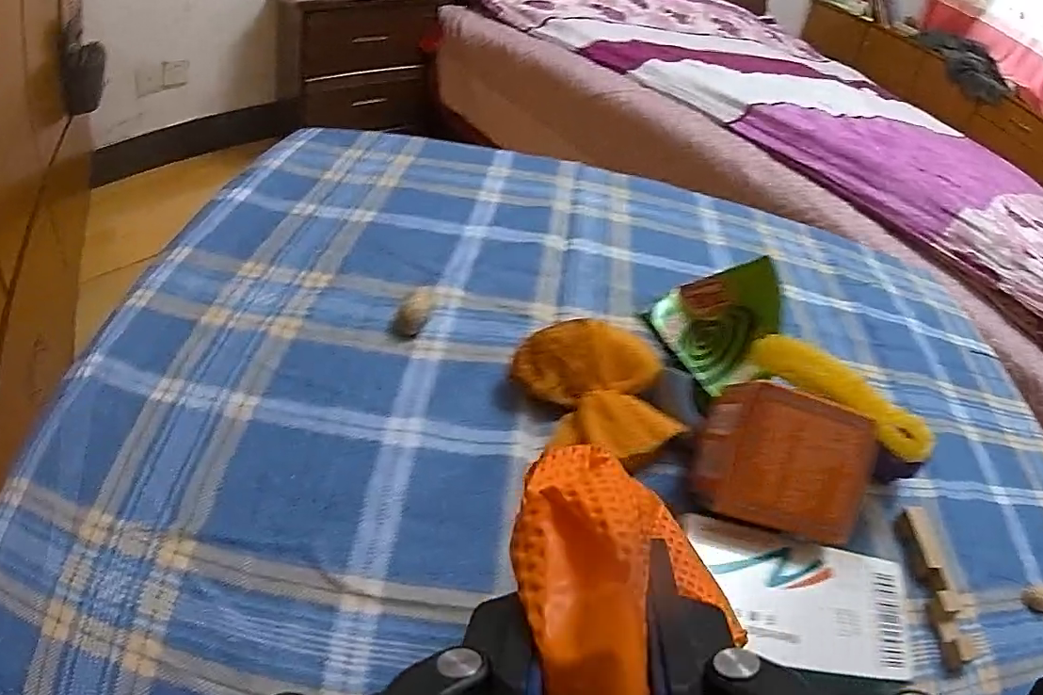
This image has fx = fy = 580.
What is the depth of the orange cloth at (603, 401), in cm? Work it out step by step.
Physical size ≈ 6.4 cm
Edge pixels: (561, 322), (638, 466)
Apparent size = √((638 − 561)² + (466 − 322)²) = 163 px
Distance = focal length × physical size / apparent size = 580 × 6.4 / 163 = 22.8 cm
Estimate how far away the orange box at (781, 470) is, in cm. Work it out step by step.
Physical size ≈ 4.6 cm
Edge pixels: (765, 528), (803, 392)
Apparent size = √((803 − 765)² + (528 − 392)²) = 141 px
Distance = focal length × physical size / apparent size = 580 × 4.6 / 141 = 18.9 cm
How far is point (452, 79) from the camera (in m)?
1.369
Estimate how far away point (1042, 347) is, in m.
0.650
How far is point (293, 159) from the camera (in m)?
0.330
